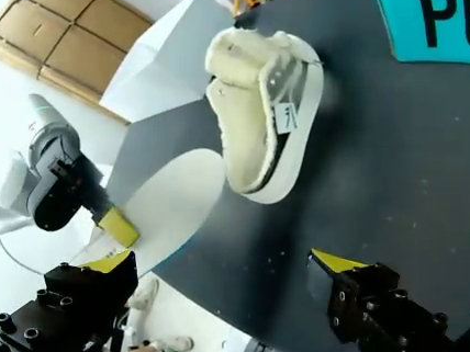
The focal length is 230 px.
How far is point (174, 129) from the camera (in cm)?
52.0
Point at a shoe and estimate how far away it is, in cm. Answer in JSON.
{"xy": [264, 94], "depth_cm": 22.0}
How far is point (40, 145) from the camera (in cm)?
24.8
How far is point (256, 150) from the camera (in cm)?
27.9
